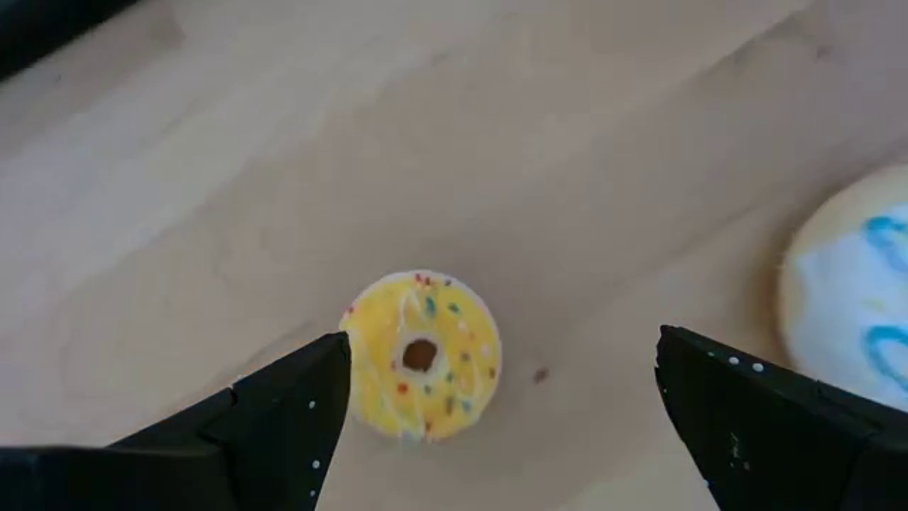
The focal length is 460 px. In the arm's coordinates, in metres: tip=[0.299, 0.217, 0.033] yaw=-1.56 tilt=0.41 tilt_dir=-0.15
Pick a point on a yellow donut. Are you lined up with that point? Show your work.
Yellow donut: at (417, 321)
Going straight down, the gripper lands at: (477, 323)
Error right in the picture ~ -0.021 m
Error up in the picture ~ 0.002 m
Picture right, in the arm's axes = (cos(yaw), sin(yaw)) = (cos(-1.56), sin(-1.56)) = (0.011, -1.000)
Picture up, in the arm's axes = (-sin(yaw), cos(yaw)) = (1.000, 0.011)
Move = error right * picture right + error up * picture up = -0.021 * (0.011, -1.000) + 0.002 * (1.000, 0.011) = (0.002, 0.021) m
New position = tip + move = (0.299, 0.217) + (0.002, 0.021) = (0.301, 0.238) m
Distance to move = sqrt(0.002**2 + 0.021**2) = 0.021 m
Lined up (within 0.02 m)? 0.021 >= 0.02, so no
